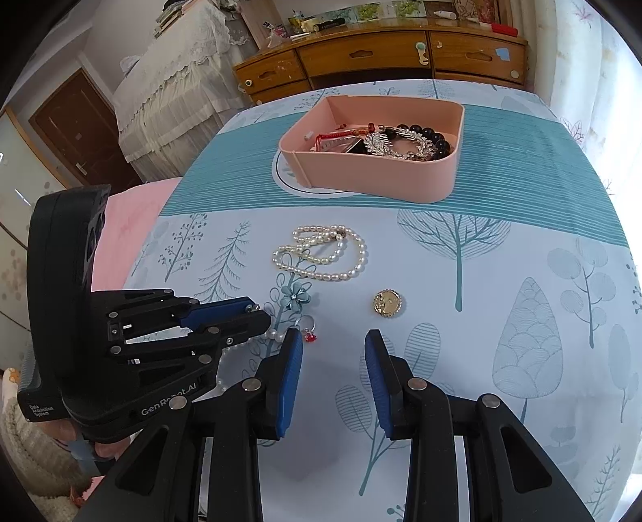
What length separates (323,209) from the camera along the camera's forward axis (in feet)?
0.78

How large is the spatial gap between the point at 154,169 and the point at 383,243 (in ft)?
7.25

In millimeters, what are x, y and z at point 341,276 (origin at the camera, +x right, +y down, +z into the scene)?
(15, 11, 190)

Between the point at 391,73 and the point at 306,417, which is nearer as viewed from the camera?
the point at 306,417

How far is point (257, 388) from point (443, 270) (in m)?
0.15

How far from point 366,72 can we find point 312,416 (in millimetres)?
1037

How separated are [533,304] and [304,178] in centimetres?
23.8

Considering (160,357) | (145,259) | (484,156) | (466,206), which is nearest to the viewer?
(160,357)

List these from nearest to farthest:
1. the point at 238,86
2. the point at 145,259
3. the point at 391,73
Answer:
the point at 145,259 < the point at 391,73 < the point at 238,86

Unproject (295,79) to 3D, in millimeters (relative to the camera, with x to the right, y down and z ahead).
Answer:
(-119, -780, 856)

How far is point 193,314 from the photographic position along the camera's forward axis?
15.2 cm

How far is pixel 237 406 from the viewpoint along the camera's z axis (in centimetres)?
6.2

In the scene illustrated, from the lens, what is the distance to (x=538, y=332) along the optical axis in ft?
0.39

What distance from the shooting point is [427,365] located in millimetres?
138

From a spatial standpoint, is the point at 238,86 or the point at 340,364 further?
the point at 238,86

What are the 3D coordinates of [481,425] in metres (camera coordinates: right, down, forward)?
(0.047, 0.048, 0.050)

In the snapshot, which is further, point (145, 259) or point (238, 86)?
point (238, 86)

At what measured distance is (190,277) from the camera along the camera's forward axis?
257 millimetres

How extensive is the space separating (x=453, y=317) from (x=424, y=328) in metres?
0.02

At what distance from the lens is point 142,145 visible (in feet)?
4.65

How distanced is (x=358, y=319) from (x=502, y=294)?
108 millimetres

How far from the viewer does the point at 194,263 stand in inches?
10.51

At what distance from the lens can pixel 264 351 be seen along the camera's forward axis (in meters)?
0.18
